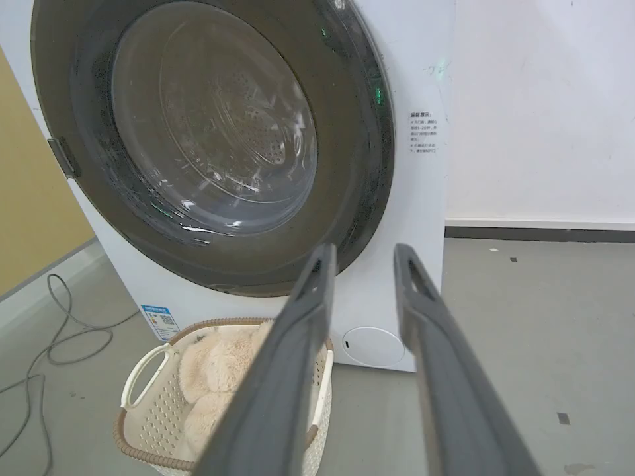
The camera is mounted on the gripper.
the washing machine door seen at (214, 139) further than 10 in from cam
yes
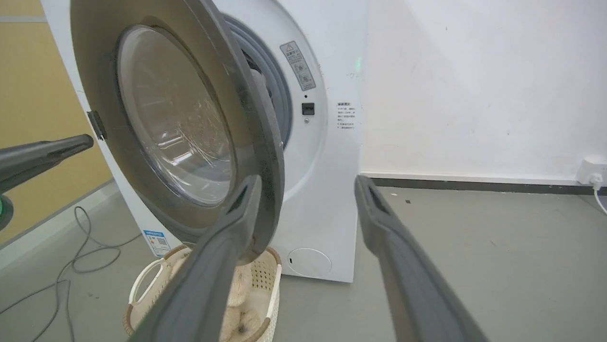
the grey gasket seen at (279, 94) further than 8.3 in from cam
yes
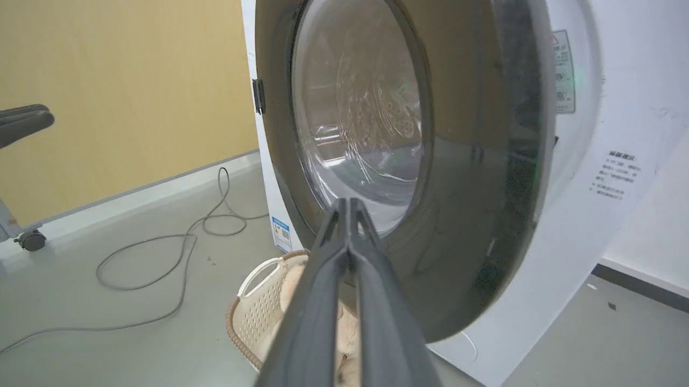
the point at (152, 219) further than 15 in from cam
yes
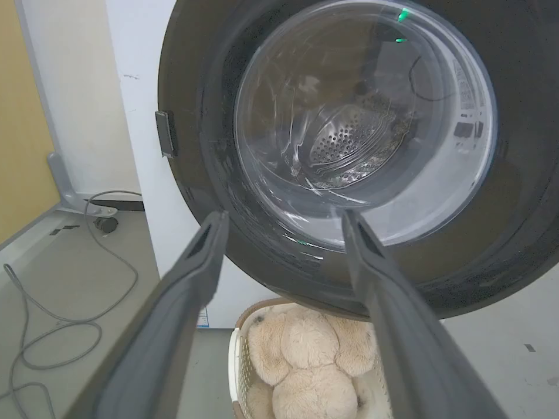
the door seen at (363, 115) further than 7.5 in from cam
yes
